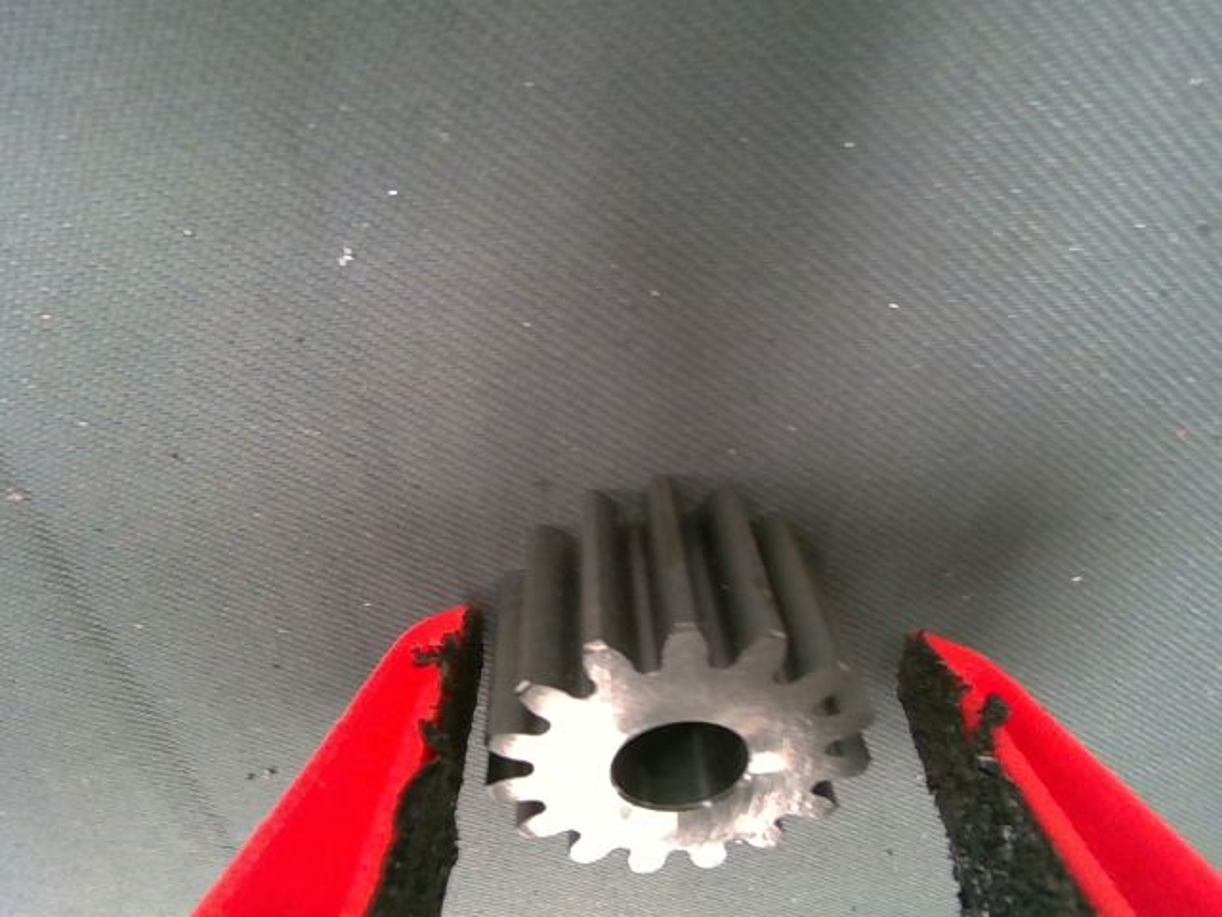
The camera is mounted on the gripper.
1. what is distance of the small silvery toothed metal gear to the camera
No need to be exact.
about 3 in
2. With the gripper opened to 3 in, will the small silvery toothed metal gear fit between the fingers? Yes or no?
yes
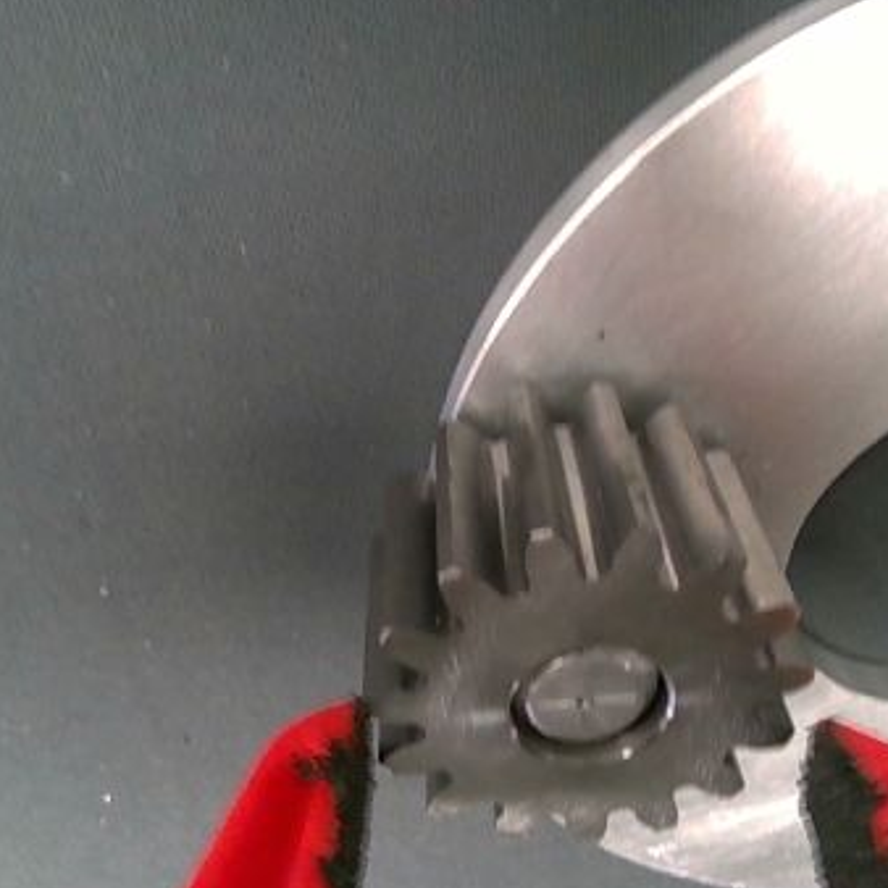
3. what is distance of the small silvery toothed metal gear to the camera
No need to be exact.
about 3 in
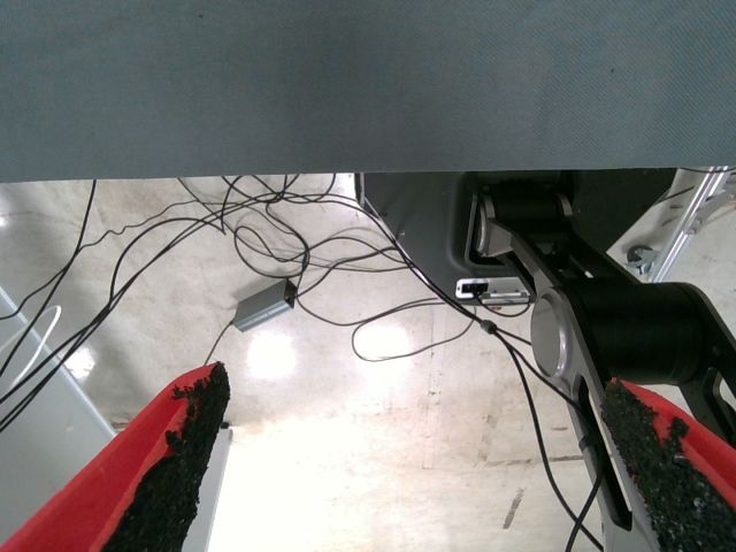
4. what is distance of the small grey box to the camera
No need to be exact.
about 54 in
